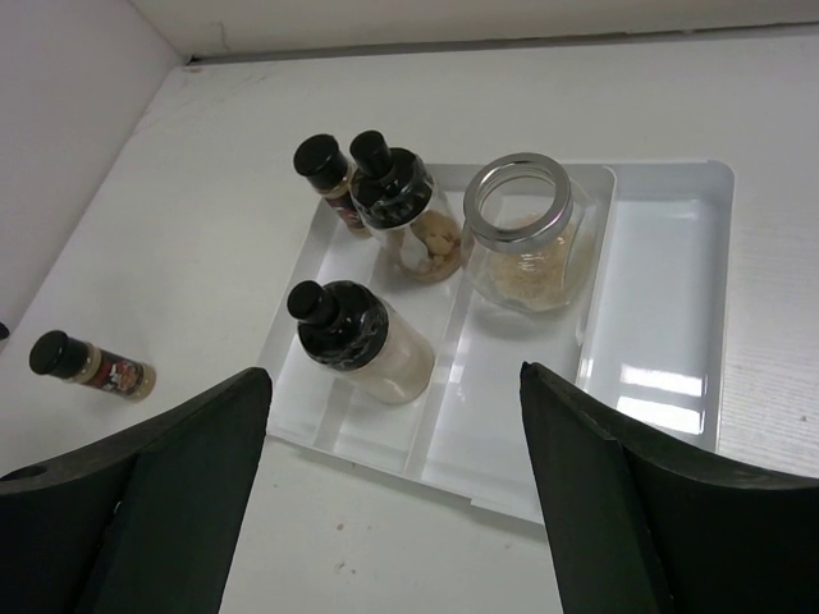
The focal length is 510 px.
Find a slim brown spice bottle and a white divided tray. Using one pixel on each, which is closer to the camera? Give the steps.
Slim brown spice bottle: at (74, 361), depth ~ 43.6 cm
White divided tray: at (637, 339), depth ~ 36.3 cm
Compare the depths: 36.3 < 43.6
Answer: white divided tray
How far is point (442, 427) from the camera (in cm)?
38.7
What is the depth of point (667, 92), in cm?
43.9
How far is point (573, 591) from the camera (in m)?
0.102
